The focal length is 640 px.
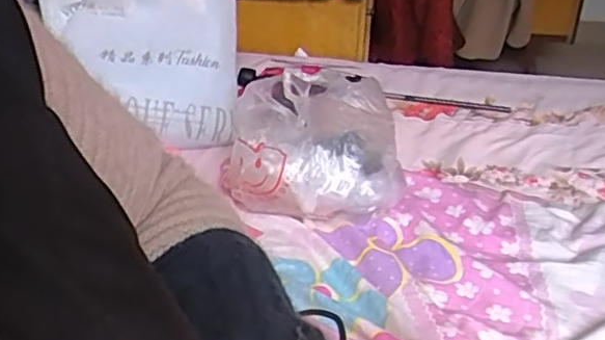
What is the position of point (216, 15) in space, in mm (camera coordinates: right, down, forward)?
(-141, -254, 1051)

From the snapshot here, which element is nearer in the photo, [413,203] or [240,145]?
[240,145]

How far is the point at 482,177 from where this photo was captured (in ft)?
3.424

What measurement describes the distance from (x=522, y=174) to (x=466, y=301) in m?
0.368

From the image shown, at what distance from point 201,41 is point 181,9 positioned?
0.211 feet

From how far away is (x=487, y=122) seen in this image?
1.177 m

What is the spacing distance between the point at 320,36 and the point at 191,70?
1.736 feet

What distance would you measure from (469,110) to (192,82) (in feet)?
1.715

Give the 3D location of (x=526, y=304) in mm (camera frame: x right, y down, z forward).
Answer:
(252, 151, 721)

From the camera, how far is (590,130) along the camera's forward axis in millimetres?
1140

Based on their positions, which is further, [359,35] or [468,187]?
[359,35]

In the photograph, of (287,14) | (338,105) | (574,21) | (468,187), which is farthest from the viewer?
(574,21)

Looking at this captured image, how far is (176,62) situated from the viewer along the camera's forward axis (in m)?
1.044

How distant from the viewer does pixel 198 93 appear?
3.431 feet

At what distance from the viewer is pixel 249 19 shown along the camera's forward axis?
1530 millimetres

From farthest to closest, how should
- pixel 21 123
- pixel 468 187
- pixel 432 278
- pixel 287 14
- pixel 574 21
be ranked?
pixel 574 21
pixel 287 14
pixel 468 187
pixel 432 278
pixel 21 123

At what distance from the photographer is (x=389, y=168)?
85.2cm

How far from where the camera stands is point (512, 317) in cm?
70.9

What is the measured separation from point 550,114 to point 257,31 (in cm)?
71.5

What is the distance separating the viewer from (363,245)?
2.623 feet

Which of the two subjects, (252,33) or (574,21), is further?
(574,21)

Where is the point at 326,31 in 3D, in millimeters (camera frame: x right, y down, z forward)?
(56, -322, 1486)

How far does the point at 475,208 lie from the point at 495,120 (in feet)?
1.154
